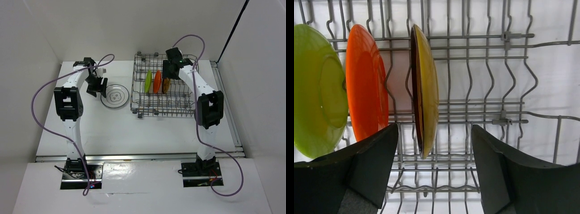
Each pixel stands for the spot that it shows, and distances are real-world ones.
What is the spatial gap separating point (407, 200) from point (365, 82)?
0.252m

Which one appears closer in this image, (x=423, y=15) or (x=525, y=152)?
(x=423, y=15)

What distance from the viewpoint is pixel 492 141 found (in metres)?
0.102

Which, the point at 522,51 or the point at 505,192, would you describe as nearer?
the point at 505,192

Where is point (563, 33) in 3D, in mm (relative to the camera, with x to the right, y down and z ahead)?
(184, -108, 261)

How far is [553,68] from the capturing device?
27.1 cm

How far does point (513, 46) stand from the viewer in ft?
0.863

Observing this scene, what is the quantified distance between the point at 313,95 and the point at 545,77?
1.010ft

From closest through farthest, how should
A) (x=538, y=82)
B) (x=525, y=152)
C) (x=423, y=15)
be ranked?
(x=423, y=15) < (x=538, y=82) < (x=525, y=152)

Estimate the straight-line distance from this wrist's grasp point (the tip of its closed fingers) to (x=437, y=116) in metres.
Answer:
0.030

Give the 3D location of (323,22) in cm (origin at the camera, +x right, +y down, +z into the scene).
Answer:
(-17.4, -12.4, 25.8)

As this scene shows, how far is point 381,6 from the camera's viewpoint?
25.2 centimetres

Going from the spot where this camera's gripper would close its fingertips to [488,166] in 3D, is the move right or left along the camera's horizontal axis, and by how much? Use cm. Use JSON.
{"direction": "right", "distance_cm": 3.1}

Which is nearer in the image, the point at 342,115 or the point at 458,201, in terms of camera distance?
the point at 342,115

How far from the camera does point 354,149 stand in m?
0.089

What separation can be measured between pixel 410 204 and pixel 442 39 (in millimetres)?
291

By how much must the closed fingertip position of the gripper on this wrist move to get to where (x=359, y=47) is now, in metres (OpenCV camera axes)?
(-0.067, -0.071, 0.006)

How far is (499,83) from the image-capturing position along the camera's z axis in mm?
275

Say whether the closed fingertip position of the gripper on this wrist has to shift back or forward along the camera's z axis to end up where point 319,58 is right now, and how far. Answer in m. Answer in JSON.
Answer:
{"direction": "forward", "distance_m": 0.027}

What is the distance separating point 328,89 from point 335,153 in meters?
0.129

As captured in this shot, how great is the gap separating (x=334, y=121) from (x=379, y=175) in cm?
12.3

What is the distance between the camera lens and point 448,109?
281mm

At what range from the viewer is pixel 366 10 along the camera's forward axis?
0.836 ft

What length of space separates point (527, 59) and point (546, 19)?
6.1 centimetres

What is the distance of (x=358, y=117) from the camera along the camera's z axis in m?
0.143

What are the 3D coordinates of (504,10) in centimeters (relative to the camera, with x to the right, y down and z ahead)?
(9.2, -13.7, 25.1)

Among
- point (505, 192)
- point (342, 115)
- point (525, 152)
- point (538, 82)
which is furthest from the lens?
point (525, 152)
